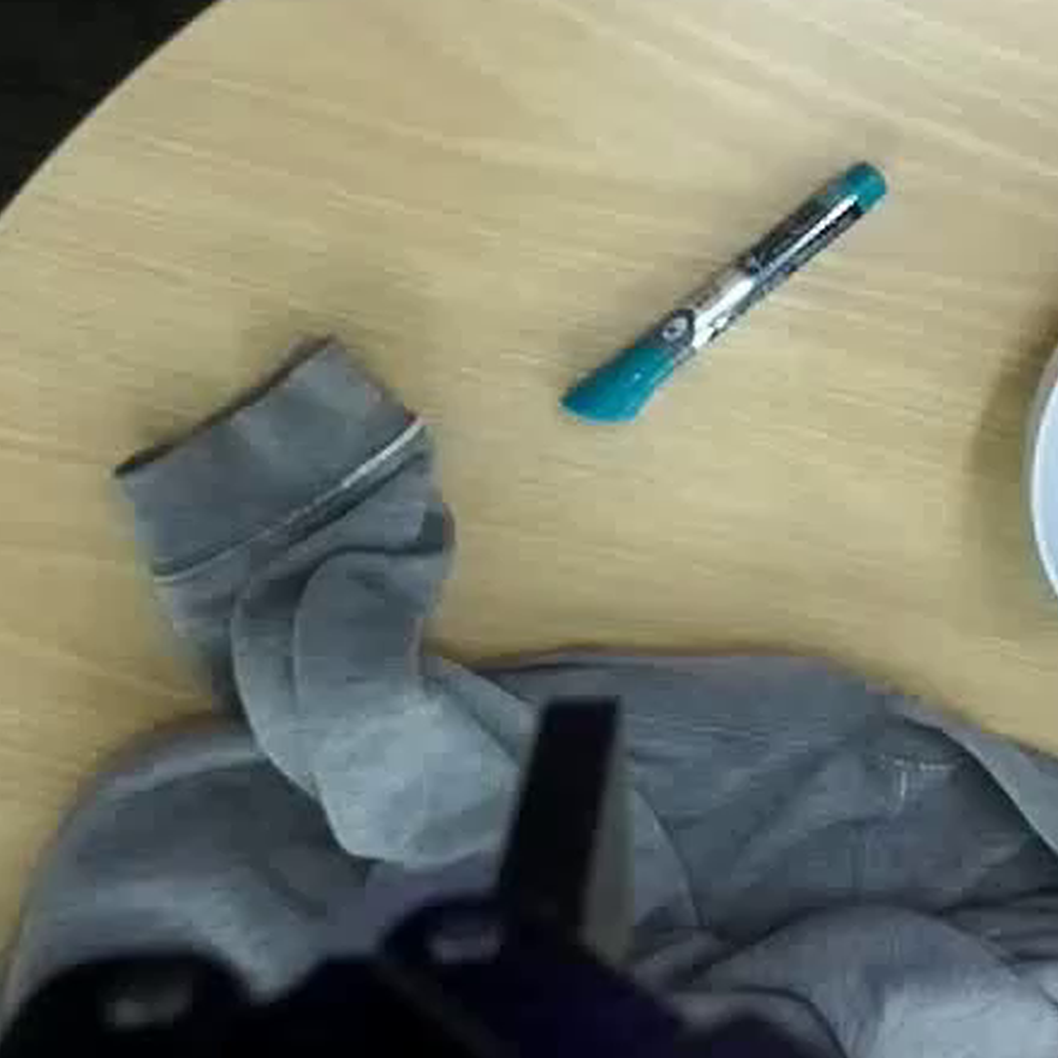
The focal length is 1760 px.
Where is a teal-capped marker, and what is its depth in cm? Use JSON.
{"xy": [703, 316], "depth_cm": 59.9}
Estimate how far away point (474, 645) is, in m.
0.646
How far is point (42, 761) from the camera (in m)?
0.632
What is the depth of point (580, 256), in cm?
60.7
